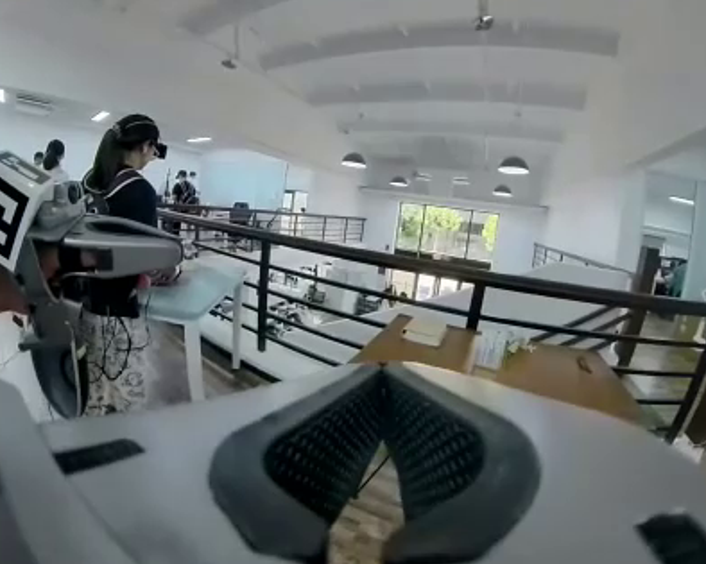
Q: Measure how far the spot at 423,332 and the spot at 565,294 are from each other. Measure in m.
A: 0.72 metres.
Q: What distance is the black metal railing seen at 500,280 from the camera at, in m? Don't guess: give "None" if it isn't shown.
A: 1.22 metres.
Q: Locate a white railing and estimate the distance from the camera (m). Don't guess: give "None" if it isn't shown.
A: None
